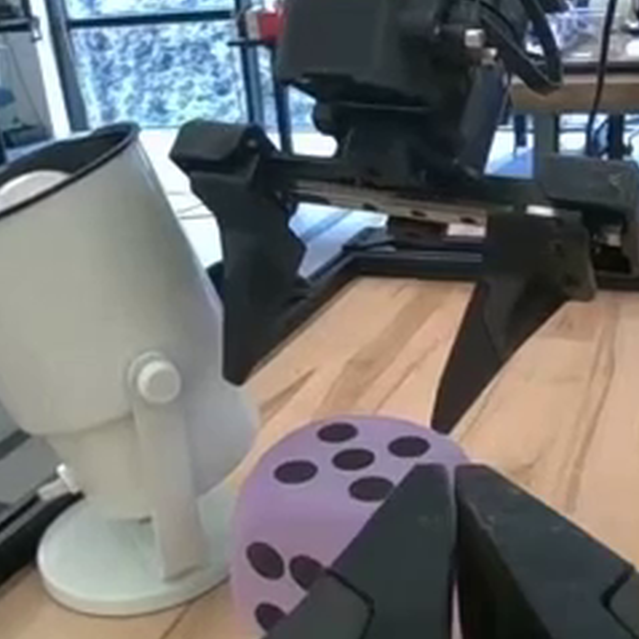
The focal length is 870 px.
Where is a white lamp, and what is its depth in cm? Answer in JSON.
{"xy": [97, 362], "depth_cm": 34.2}
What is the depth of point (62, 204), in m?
0.321
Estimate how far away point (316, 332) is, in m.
0.678
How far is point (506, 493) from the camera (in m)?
0.095
